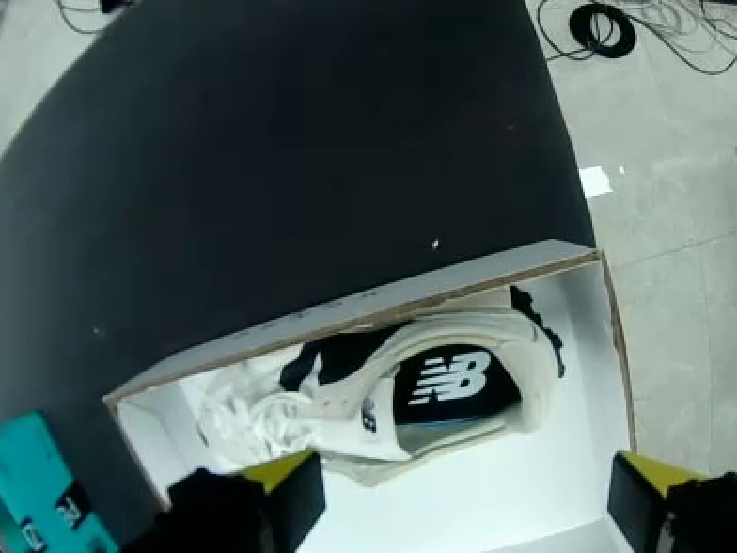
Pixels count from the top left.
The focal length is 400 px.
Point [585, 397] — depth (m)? It's 0.279 m away.
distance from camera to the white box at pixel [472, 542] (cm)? The white box at pixel [472, 542] sits about 32.2 cm away.
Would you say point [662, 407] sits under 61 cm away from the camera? No
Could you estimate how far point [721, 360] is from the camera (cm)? It's about 90.3 cm away.
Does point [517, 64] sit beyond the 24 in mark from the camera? No
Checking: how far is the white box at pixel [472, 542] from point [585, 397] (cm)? Best guess: 19.2 cm.
